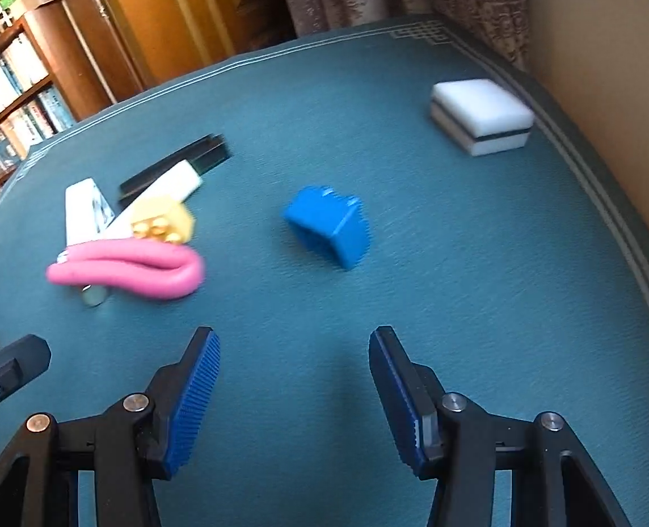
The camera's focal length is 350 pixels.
As far as I can tell, the blue cube at (328, 228) is 149mm from the camera.
The estimated depth of the surface at (519, 67) from the camera is 264mm.
Of the surface at (376, 144) and the surface at (164, 220), nearest the camera position is the surface at (164, 220).
The camera is separated from the surface at (426, 97) by 250mm.
